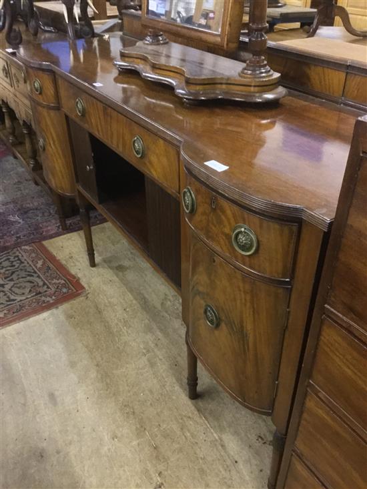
Please report the distance between the lens and the tapered turned leg at (86, 228).
Answer:
308 cm from the camera.
What's the overall length of the tapered turned leg at (86, 228)?
Answer:
It comes to about 34 cm.
